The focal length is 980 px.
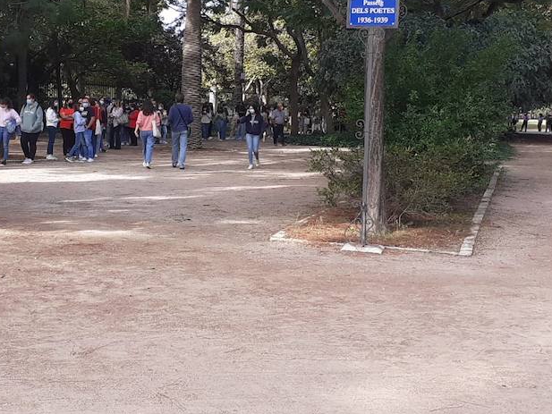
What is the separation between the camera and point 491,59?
44.2 ft

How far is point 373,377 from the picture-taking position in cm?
559

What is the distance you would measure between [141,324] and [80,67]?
33.3m

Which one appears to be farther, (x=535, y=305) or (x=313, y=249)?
(x=313, y=249)

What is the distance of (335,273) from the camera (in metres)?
8.87

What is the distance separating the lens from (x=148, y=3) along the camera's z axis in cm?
3178

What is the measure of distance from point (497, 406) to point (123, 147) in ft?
83.3

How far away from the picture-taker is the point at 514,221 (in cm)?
1313

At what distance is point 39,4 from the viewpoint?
1136 inches

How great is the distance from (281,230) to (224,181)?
21.4ft

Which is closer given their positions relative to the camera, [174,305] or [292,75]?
[174,305]

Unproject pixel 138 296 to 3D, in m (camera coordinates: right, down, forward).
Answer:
(-1.06, 0.69, 7.50)

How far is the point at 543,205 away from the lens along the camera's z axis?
15347mm

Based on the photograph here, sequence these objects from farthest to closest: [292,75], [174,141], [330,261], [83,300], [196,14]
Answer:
[292,75] → [196,14] → [174,141] → [330,261] → [83,300]

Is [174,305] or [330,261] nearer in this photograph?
[174,305]

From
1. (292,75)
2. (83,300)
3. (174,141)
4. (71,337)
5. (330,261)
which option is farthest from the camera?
(292,75)

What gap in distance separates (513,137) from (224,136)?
15.9 metres

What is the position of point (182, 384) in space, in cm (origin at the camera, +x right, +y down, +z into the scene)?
(-50, 96, 528)

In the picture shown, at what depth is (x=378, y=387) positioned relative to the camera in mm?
5391

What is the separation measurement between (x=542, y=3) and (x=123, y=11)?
15.6 metres

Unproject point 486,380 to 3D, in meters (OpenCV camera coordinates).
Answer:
(1.16, 0.96, 5.63)

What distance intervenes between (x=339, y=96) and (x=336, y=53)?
16422 mm

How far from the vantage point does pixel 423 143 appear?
1234 cm
